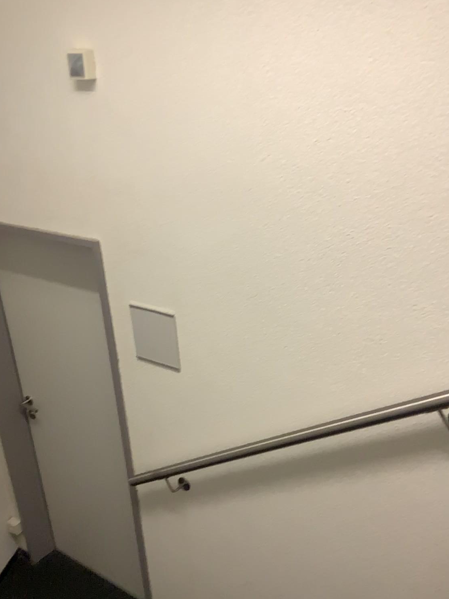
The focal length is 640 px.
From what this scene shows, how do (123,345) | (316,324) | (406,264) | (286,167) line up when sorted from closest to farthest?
(406,264), (286,167), (316,324), (123,345)

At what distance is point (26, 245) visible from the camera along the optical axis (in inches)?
111

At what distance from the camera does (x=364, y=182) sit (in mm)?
1616

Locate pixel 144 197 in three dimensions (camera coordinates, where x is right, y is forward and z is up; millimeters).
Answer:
(-260, 2076, 329)

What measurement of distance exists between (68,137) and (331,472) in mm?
1415

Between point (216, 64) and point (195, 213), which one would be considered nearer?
point (216, 64)

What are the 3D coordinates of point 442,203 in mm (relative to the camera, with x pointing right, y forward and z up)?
(507, 1511, 222)

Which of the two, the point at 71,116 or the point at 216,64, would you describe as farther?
the point at 71,116

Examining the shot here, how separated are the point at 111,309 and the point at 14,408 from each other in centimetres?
121

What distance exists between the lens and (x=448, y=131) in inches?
57.0

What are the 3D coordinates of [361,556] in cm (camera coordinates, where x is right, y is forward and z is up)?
(44, 206, -83)

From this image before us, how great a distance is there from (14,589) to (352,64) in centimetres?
314

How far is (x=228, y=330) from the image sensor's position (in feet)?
6.76

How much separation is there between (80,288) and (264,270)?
1066 millimetres

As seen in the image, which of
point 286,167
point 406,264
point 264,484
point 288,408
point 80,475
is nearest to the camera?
point 406,264

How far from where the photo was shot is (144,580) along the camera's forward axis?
2899 mm

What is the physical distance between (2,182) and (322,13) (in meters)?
1.49

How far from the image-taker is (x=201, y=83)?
180 centimetres

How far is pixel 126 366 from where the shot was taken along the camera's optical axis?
7.96 ft

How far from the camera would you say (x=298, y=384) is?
6.47 feet

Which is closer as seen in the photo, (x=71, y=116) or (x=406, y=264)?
(x=406, y=264)

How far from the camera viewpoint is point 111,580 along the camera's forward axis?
333 centimetres

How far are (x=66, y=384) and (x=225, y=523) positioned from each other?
106cm
